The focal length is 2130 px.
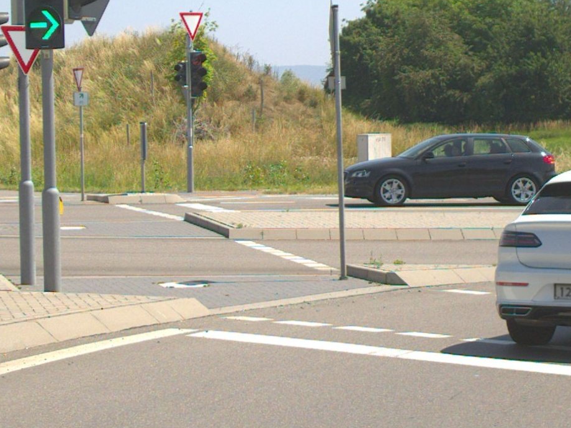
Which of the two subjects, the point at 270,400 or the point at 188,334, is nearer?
the point at 270,400

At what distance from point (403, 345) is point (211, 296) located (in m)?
4.82

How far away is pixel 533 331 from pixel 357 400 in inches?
124

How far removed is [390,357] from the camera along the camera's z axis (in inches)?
606

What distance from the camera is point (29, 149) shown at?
75.9 m

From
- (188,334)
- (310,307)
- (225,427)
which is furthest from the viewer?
(310,307)

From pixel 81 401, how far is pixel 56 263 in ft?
43.4

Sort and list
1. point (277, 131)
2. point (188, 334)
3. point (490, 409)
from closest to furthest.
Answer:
point (490, 409)
point (188, 334)
point (277, 131)

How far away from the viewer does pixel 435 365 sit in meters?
14.9

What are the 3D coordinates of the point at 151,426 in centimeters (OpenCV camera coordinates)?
(-71, 112, 1130)

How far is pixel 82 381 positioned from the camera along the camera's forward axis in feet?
43.5

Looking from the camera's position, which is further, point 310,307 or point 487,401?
point 310,307

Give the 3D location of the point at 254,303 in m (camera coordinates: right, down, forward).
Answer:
(-0.30, 0.83, 20.03)

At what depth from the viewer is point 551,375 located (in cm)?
1462

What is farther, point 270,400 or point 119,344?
point 119,344

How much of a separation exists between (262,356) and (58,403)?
307cm

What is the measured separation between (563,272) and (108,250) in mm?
13761

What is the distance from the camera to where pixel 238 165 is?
5704cm

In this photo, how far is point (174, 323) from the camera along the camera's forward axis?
17.7 m

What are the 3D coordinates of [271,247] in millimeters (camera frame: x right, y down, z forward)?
(-190, 464, 29192)

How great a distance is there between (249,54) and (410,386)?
62628 millimetres

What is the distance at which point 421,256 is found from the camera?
27.8 m

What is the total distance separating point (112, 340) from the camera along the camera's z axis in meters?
16.3
